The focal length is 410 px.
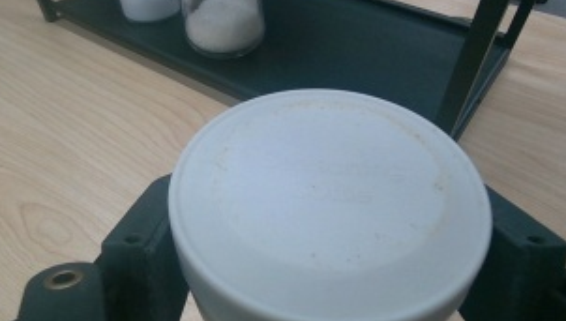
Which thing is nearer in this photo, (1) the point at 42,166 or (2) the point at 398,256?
(2) the point at 398,256

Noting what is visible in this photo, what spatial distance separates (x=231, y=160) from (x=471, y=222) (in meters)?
0.04

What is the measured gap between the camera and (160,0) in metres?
0.42

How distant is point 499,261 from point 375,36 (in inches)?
14.26

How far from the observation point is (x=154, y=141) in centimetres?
31.0

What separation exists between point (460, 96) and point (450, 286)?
138 mm

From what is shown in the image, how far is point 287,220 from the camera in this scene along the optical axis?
68 millimetres

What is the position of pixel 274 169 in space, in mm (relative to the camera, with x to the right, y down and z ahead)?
(-2, 2, 76)

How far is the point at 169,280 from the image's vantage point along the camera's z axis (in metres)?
0.07

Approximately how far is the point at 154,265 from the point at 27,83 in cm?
38.5

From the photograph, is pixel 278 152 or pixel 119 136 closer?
pixel 278 152

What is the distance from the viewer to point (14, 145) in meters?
0.31

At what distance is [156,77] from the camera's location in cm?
37.4

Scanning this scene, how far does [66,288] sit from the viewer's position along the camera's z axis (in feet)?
0.20

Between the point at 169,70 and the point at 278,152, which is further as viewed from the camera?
the point at 169,70

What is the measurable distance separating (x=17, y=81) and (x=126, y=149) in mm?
164

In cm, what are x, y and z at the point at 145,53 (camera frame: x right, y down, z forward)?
(-13.3, -10.3, 39.2)

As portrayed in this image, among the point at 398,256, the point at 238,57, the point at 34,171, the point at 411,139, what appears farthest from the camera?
the point at 238,57

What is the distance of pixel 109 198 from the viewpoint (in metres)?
0.27

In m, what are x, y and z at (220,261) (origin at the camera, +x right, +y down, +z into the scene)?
(-0.010, 0.016, 0.062)

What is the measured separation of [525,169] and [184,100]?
0.896ft

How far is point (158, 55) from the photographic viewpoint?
15.04 inches

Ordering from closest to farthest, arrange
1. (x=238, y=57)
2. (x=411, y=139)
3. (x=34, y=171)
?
(x=411, y=139) → (x=34, y=171) → (x=238, y=57)
